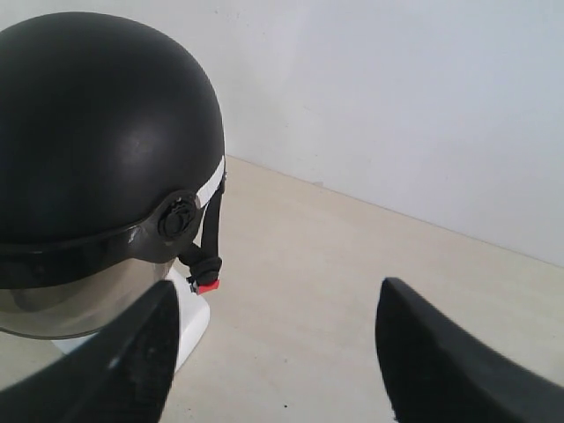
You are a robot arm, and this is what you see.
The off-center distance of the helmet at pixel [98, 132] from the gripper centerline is 11.7 cm to the left.
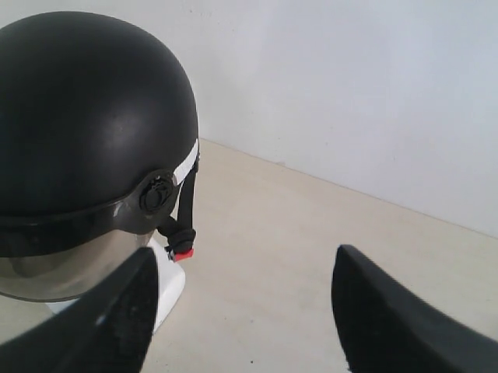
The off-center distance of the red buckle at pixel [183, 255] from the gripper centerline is 7.2 cm to the left.
